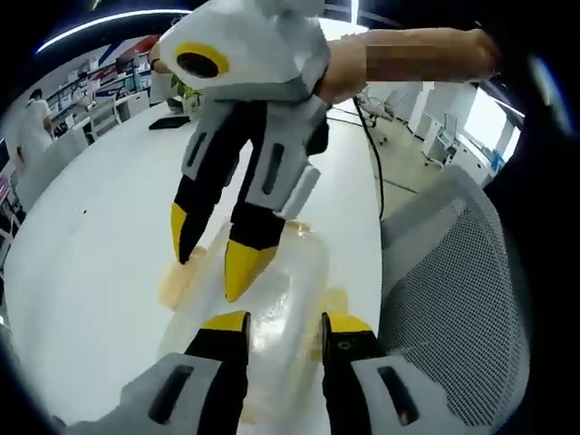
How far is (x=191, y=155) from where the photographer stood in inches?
4.61

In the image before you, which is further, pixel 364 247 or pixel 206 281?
pixel 364 247

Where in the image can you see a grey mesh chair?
(453, 299)

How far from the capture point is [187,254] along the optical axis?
0.141 metres

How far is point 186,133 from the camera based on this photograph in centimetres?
47.4

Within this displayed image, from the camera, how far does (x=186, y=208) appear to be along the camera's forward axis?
0.123 meters

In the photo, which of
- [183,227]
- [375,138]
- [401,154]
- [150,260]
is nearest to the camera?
[183,227]

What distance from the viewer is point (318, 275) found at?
23.1 centimetres

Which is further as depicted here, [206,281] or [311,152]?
[206,281]

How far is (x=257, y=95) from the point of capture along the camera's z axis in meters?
0.087

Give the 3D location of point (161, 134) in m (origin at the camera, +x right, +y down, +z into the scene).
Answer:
(-0.409, -0.292, 0.478)

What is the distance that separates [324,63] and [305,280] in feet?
0.710

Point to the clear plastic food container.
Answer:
[280,299]

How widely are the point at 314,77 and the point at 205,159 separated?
0.086 m

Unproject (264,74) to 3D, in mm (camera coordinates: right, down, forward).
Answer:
(-10, -65, 64)

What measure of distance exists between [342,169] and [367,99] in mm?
2810

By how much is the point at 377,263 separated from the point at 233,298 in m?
0.216

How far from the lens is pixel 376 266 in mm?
247

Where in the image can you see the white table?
[91, 217]

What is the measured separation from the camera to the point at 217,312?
186mm
